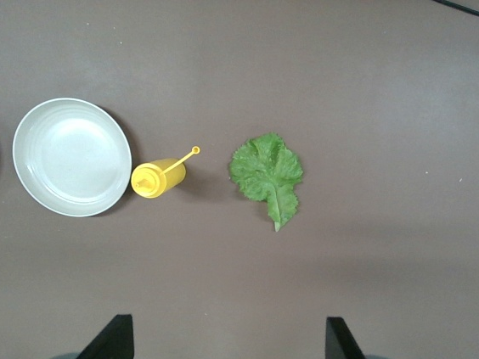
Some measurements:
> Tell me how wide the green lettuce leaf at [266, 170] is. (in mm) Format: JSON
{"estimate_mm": 142}
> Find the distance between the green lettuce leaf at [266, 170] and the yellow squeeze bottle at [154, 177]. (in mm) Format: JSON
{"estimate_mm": 205}
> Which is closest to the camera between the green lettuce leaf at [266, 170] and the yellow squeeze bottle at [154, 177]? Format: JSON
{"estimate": "yellow squeeze bottle"}
